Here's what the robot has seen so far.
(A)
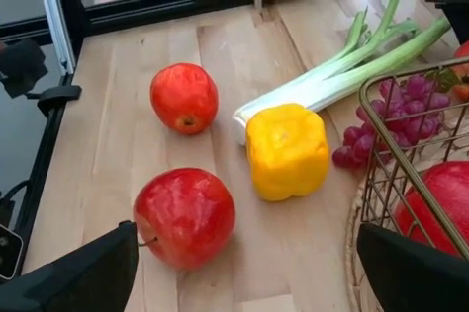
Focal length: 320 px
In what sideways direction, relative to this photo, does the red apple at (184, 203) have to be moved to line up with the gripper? Right.
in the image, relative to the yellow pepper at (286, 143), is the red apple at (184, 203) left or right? Left.
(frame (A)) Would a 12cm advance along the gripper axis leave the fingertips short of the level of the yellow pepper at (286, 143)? Yes.
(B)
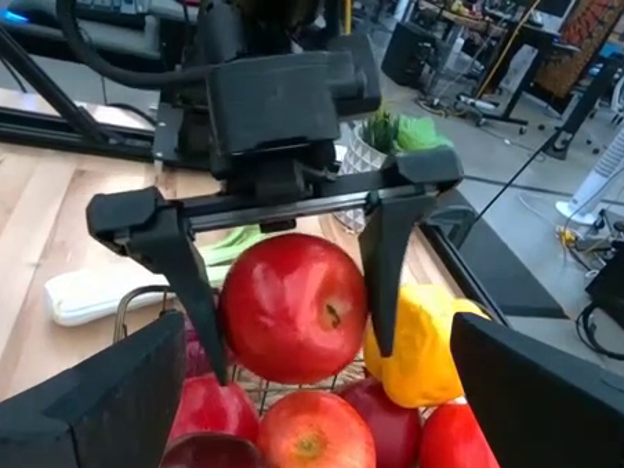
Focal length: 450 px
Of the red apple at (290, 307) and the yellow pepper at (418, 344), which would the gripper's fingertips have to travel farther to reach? The yellow pepper.
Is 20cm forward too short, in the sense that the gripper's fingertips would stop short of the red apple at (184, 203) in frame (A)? No.
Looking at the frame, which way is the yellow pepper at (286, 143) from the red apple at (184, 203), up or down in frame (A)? Up.
